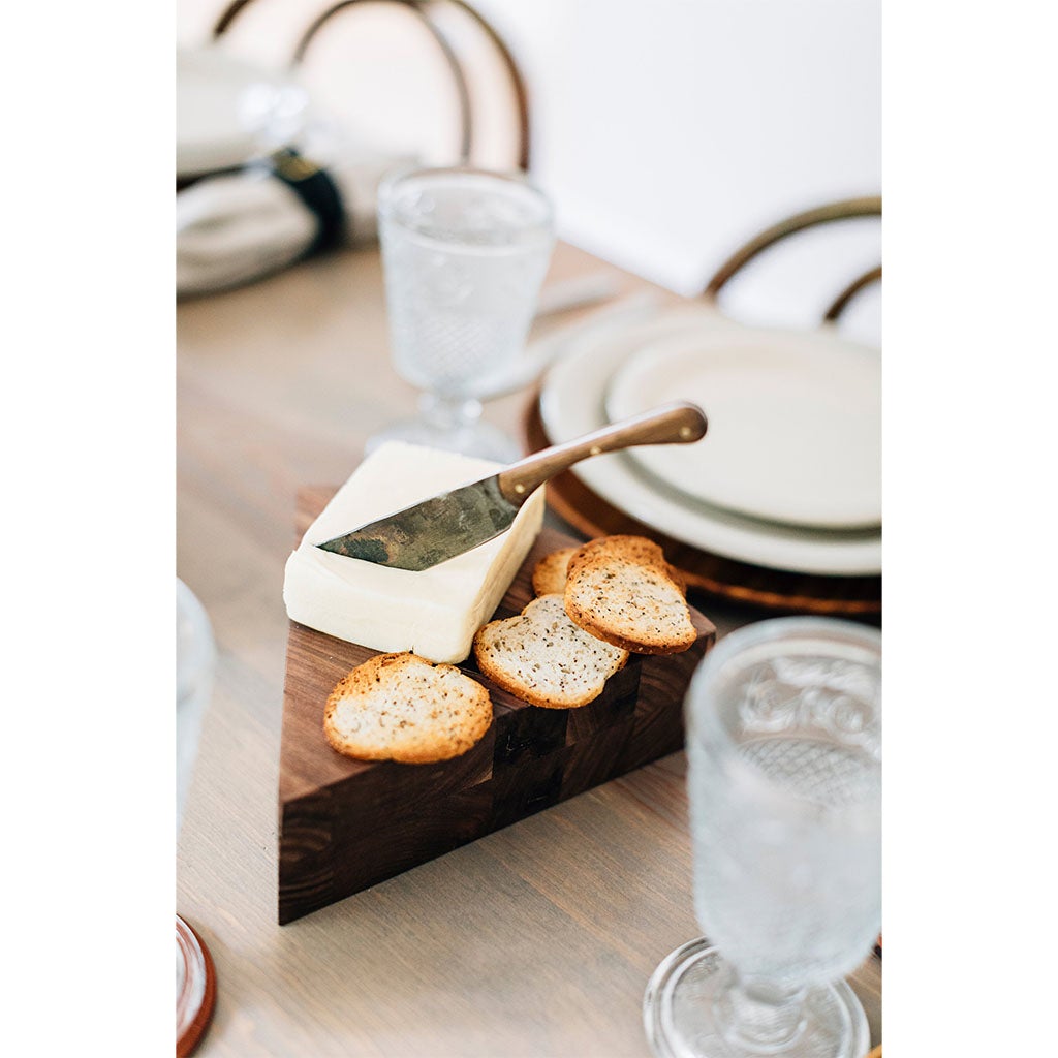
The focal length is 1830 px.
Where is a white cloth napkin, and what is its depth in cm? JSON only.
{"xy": [263, 223], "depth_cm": 104.5}
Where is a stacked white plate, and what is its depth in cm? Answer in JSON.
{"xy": [750, 445], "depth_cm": 91.2}
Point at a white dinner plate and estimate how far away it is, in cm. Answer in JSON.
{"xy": [661, 500], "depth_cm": 85.5}
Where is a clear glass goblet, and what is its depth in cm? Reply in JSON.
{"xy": [460, 296], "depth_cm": 86.3}
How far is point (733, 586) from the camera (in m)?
0.821
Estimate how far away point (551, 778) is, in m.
0.711
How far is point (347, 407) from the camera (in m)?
0.959
